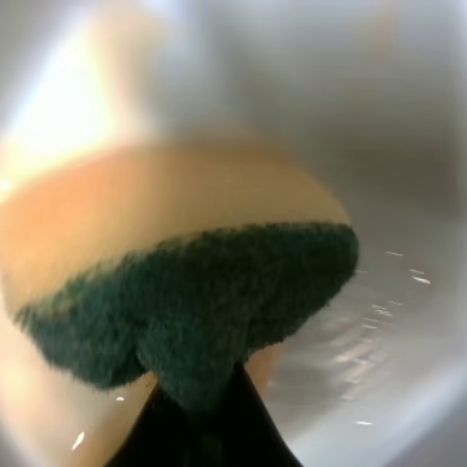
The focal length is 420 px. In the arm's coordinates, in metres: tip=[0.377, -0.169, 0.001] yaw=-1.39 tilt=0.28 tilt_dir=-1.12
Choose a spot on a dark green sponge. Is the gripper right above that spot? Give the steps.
Dark green sponge: pixel (170, 313)
Going straight down, the gripper lands at: (202, 383)
Error right in the picture ≈ -0.007 m
Error up in the picture ≈ 0.022 m
Picture right, in the arm's axes = (cos(yaw), sin(yaw)) = (cos(-1.39), sin(-1.39)) = (0.180, -0.984)
Picture up, in the arm's axes = (-sin(yaw), cos(yaw)) = (0.984, 0.180)
Move = error right × picture right + error up × picture up = -0.007 × (0.180, -0.984) + 0.022 × (0.984, 0.180) = (0.020, 0.011) m
Target = tip + move = (0.377, -0.169) + (0.020, 0.011) = (0.397, -0.158) m
Distance to move = √(0.020² + 0.011²) = 0.023 m
Lined up (within 0.02 m)? 0.023 ≥ 0.02, so no
